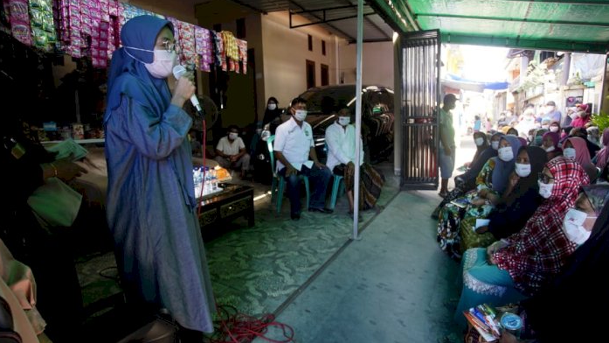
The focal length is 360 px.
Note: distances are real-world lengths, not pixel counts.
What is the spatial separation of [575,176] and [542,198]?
656mm

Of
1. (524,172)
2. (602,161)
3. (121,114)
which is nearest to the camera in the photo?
(121,114)

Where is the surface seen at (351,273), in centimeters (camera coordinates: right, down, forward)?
(42, 91, 325)

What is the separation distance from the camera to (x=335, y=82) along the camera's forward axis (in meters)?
13.6

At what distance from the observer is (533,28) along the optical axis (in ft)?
20.2

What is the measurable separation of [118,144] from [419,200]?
4.89 metres

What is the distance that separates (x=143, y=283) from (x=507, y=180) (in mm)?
3636

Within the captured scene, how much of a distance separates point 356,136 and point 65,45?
3.36 metres

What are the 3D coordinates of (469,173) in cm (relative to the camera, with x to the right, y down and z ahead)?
(233, 3, 503)

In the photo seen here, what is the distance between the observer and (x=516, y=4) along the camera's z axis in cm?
486

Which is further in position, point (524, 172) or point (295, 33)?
point (295, 33)

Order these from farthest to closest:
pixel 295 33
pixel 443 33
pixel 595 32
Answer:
pixel 295 33, pixel 443 33, pixel 595 32

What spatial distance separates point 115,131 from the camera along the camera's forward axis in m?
1.70

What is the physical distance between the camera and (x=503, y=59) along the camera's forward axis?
26.2 meters

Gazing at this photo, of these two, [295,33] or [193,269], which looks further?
[295,33]

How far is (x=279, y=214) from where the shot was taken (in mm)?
4950

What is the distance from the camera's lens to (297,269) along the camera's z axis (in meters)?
3.31

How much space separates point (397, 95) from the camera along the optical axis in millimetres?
6817

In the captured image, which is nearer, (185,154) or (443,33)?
(185,154)

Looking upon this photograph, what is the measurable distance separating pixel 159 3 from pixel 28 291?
8.75 metres

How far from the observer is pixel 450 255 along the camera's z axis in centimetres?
364

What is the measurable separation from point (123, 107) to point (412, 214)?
4.20 meters

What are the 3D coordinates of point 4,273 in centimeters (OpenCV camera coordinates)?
(-89, 30, 109)
